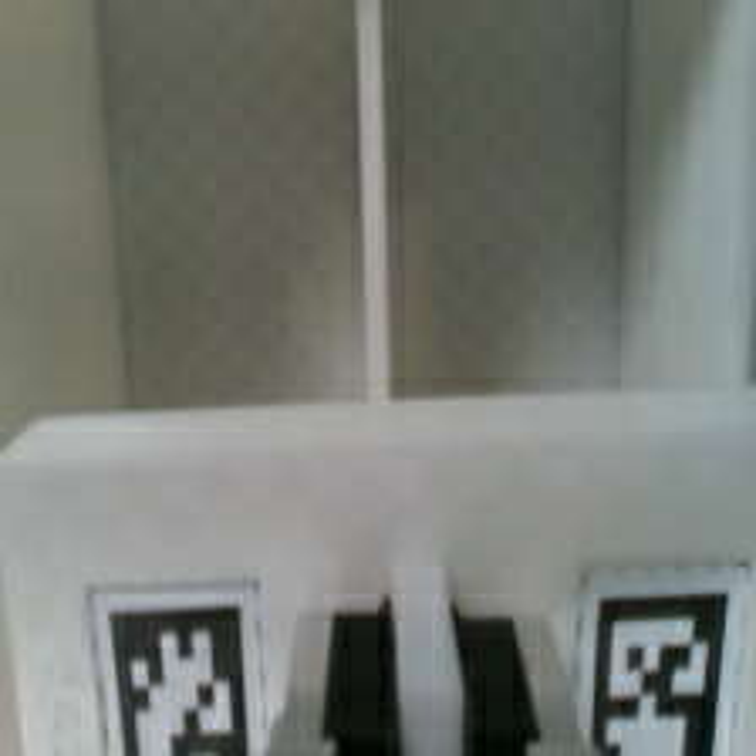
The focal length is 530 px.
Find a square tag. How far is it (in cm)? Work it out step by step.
Pixel: (180, 669)
Edge pixels: (98, 676), (260, 669)
Apparent size = sqrt((260 - 98)^2 + (676 - 669)^2) = 162 px
Actual size ≈ 2.2 cm
Distance = focal length * actual size / apparent size = 530 * 2.2 / 162 = 7.2 cm
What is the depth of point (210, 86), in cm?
12.5
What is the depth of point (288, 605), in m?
0.072
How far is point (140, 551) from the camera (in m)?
0.070
